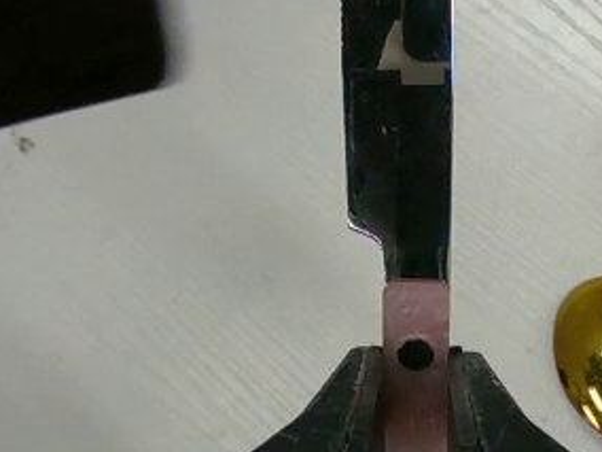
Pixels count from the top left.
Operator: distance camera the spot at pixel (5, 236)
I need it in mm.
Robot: 357 mm.
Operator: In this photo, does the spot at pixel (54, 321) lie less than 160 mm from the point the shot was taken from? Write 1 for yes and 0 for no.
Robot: 0
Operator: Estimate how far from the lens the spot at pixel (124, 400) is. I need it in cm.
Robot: 33.4 cm.
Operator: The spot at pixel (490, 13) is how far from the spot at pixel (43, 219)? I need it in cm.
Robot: 19.4 cm.
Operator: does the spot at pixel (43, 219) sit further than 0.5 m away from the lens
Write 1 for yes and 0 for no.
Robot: 0
